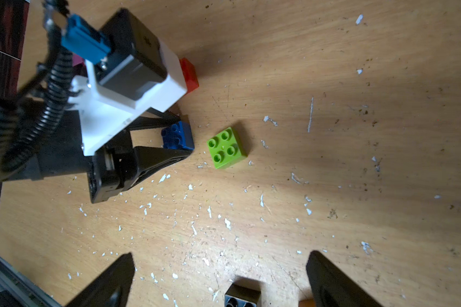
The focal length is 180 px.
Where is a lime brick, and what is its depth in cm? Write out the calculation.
Pixel: (225, 148)
Edge pixels: (218, 133), (232, 164)
Apparent span = sqrt((232 - 218)^2 + (164 - 133)^2) = 34 px
True span ≈ 3.4 cm
Distance from the camera = focal length * true span / apparent span = 180 * 3.4 / 34 = 18.0 cm
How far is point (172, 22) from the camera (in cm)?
26.3
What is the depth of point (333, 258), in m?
0.157
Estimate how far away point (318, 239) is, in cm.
16.3
